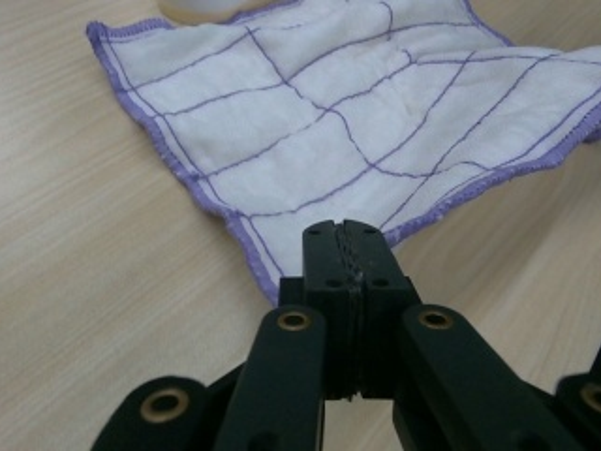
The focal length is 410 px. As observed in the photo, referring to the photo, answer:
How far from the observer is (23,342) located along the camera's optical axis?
0.491ft

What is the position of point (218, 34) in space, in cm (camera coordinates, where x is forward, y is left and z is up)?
(26.9, 5.4, 12.6)

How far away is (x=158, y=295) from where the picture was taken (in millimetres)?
164

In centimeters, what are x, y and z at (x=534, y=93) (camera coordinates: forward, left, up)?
(19.2, -11.2, 6.3)

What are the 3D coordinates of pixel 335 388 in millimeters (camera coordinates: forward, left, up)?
(81, -7, -33)

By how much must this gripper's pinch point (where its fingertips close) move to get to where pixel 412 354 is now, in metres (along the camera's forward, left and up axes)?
(-0.047, -0.007, -0.014)

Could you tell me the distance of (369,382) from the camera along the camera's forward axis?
0.08m

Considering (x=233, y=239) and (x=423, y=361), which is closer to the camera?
(x=423, y=361)

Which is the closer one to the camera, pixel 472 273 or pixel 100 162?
pixel 472 273

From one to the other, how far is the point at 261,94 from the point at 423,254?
0.13m

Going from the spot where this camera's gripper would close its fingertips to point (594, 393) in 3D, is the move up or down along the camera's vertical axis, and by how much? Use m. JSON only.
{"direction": "down", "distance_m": 0.017}

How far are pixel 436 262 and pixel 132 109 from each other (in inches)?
6.98

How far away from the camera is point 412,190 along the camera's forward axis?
0.20 metres

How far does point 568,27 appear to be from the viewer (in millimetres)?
326

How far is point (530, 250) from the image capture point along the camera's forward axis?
19.2 cm

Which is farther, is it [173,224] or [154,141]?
[154,141]

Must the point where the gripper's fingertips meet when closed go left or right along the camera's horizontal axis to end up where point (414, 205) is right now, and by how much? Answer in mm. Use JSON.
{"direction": "right", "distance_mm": 40}

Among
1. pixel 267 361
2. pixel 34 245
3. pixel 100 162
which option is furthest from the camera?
pixel 100 162

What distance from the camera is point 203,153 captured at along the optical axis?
21.2 cm

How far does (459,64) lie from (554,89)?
0.252 feet

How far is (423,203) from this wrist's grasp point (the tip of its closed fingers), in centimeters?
7.9

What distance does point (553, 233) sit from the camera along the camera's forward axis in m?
0.20

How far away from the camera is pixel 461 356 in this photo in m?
0.06

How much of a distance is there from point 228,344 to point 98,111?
15.3 centimetres

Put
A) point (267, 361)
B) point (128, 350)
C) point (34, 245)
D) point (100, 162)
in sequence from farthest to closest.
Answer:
point (100, 162) > point (34, 245) > point (128, 350) > point (267, 361)

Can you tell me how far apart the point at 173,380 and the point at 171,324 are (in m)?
0.10

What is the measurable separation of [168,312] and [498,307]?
0.450 feet
